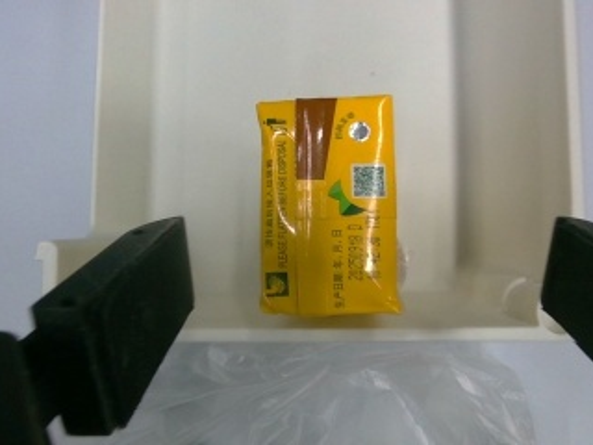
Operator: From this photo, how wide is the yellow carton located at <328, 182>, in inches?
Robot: Approximately 1.5in.
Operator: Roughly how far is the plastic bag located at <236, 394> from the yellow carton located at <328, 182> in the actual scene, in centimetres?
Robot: About 14.1cm.
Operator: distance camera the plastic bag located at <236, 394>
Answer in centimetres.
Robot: Close to 20.2cm.
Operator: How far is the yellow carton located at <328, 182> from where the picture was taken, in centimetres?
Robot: I'd say 11.3cm.
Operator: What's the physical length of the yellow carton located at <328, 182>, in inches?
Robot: About 2.4in, I think.
